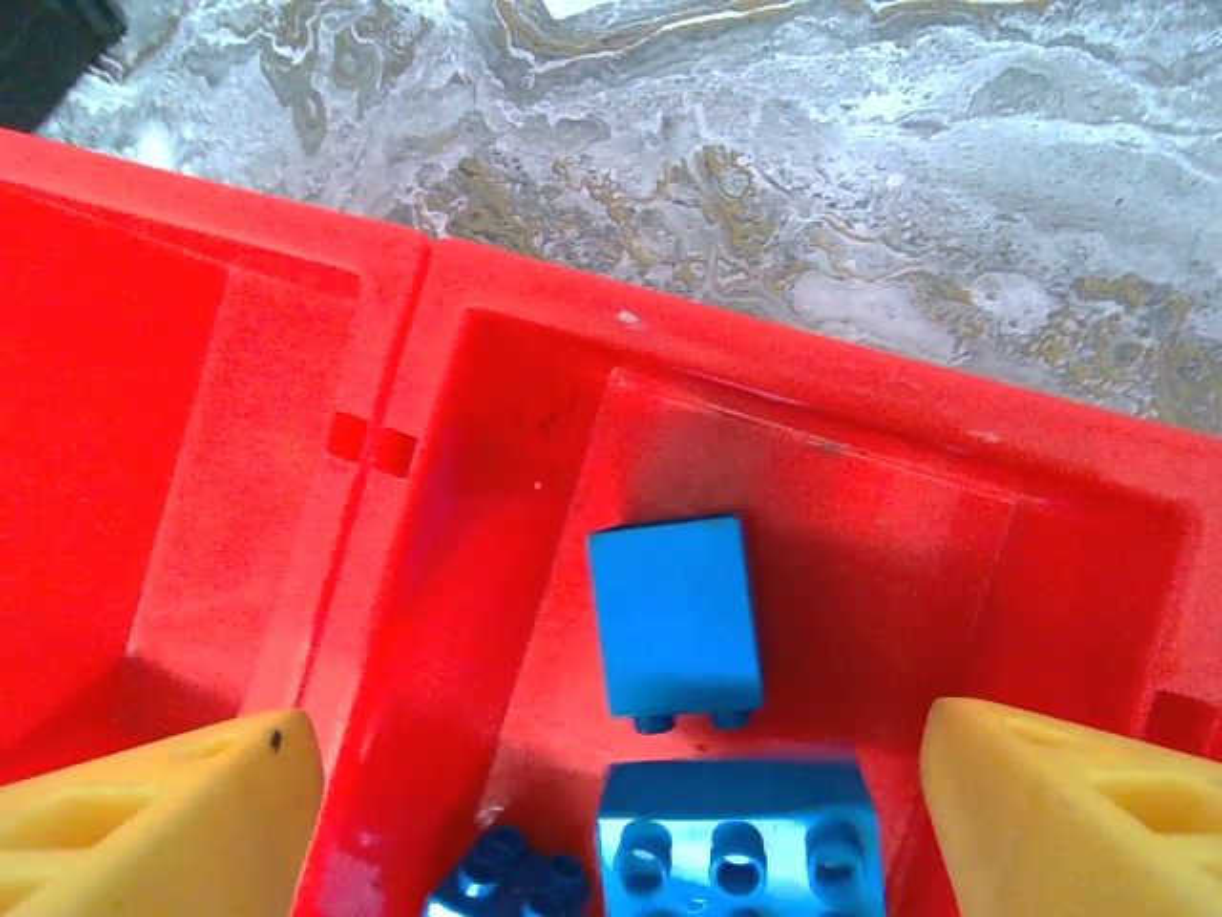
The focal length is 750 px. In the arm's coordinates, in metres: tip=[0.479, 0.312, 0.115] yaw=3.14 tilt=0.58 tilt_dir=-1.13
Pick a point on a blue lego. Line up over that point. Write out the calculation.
Blue lego: pixel (673, 593)
Where the gripper would land: (699, 658)
Error right in the picture: about -0.005 m
Error up in the picture: about 0.013 m
Picture right, in the arm's axes = (cos(yaw), sin(yaw)) = (cos(3.14), sin(3.14)) = (-1.000, 0.002)
Picture up, in the arm's axes = (-sin(yaw), cos(yaw)) = (-0.002, -1.000)
Move = error right * picture right + error up * picture up = -0.005 * (-1.000, 0.002) + 0.013 * (-0.002, -1.000) = (0.005, -0.013) m
New position = tip + move = (0.479, 0.312) + (0.005, -0.013) = (0.484, 0.299) m
Length of the move = sqrt(0.005^2 + (-0.013)^2) = 0.014 m
Already lined up (within 0.02 m)? 0.014 < 0.02, so yes
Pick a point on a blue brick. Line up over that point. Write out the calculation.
Blue brick: pixel (503, 879)
Where the gripper would land: (699, 658)
Error right in the picture: about -0.048 m
Error up in the picture: about -0.053 m
Picture right, in the arm's axes = (cos(yaw), sin(yaw)) = (cos(3.14), sin(3.14)) = (-1.000, 0.002)
Picture up, in the arm's axes = (-sin(yaw), cos(yaw)) = (-0.002, -1.000)
Move = error right * picture right + error up * picture up = -0.048 * (-1.000, 0.002) + (-0.053) * (-0.002, -1.000) = (0.048, 0.053) m
New position = tip + move = (0.479, 0.312) + (0.048, 0.053) = (0.527, 0.365) m
Length of the move = sqrt(0.048^2 + 0.053^2) = 0.072 m
Already lined up (within 0.02 m)? 0.072 >= 0.02, so no
